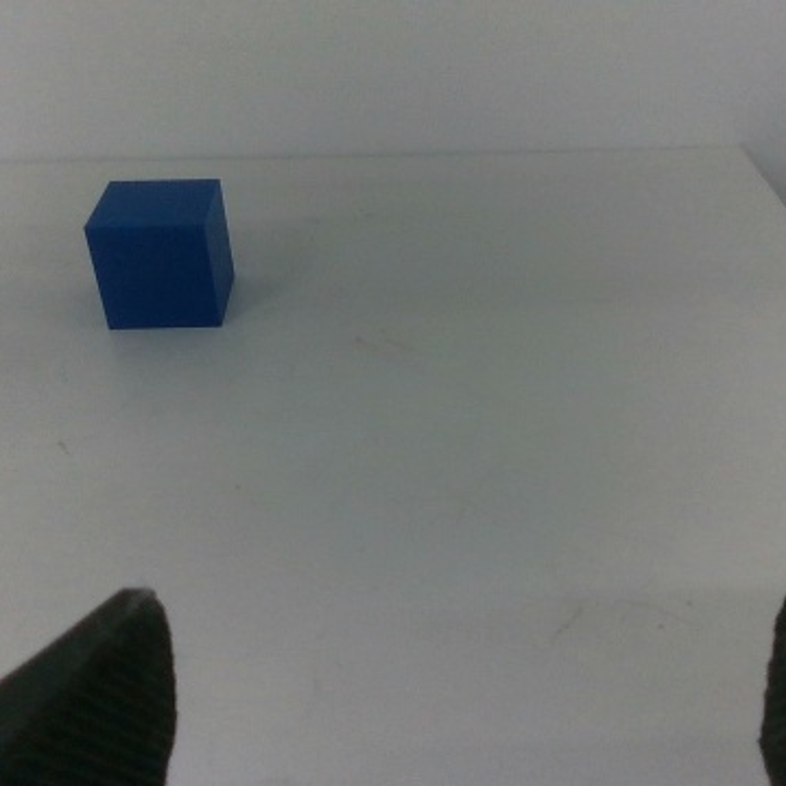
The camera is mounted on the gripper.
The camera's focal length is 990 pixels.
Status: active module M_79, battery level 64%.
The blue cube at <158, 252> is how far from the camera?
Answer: Somewhere near 0.433 metres.
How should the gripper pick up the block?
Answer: Squeeze it gently by opposite sides.
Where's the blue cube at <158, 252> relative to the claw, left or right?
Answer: Left for the blue cube at <158, 252>.
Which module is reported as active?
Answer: M_79
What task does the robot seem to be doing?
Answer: Probably reaching to pick up a block.
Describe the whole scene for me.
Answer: A plain blue cube sits on a white surface, toward the upper left of the view. Behind it is a pale wall, and the surface has a few faint marks. Two dark, ridged gripper fingers show at the lower left and right edges.
